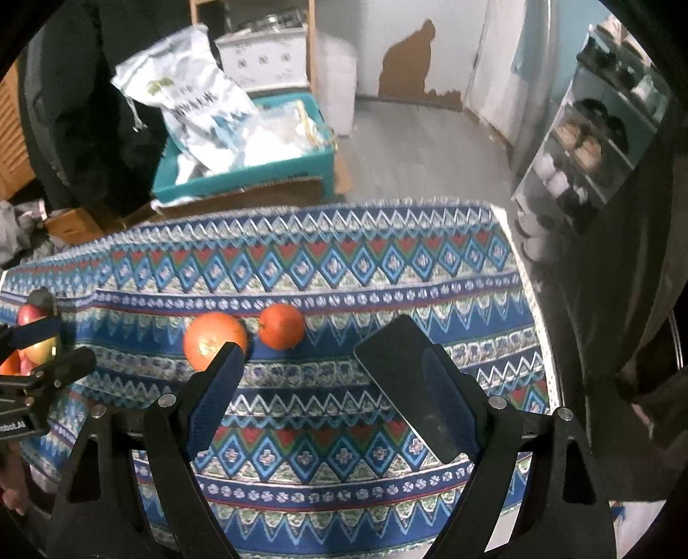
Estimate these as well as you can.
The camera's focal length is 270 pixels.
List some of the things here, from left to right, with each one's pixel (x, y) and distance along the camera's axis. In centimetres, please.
1. orange fruit: [207, 333], 22.1 cm
2. orange fruit: [282, 327], 24.1 cm
3. teal plastic bin: [319, 163], 45.0 cm
4. black smartphone: [392, 355], 25.7 cm
5. shoe: [528, 225], 80.2 cm
6. shoe: [544, 166], 67.2 cm

